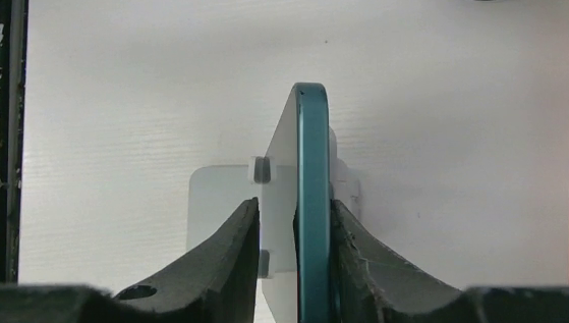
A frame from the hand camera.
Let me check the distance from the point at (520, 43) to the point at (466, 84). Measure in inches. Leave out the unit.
1.8
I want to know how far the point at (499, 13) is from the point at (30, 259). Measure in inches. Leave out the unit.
14.2
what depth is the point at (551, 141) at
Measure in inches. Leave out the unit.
10.6
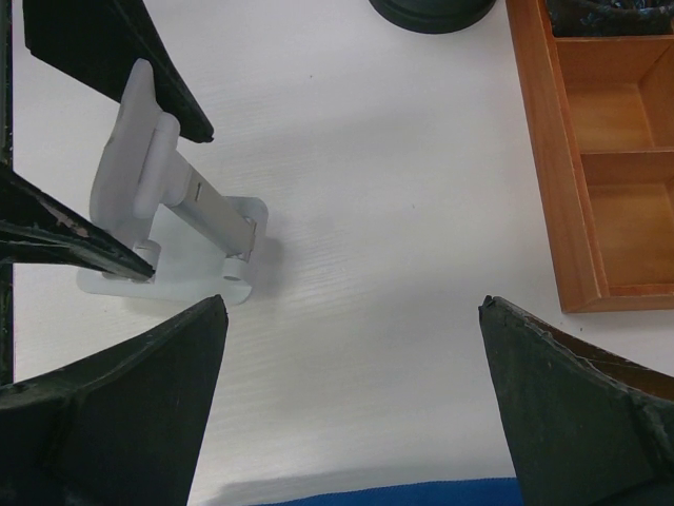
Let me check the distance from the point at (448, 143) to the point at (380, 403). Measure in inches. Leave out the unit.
7.3
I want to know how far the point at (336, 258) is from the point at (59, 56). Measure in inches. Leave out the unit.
7.1
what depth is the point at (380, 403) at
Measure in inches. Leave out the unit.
10.8
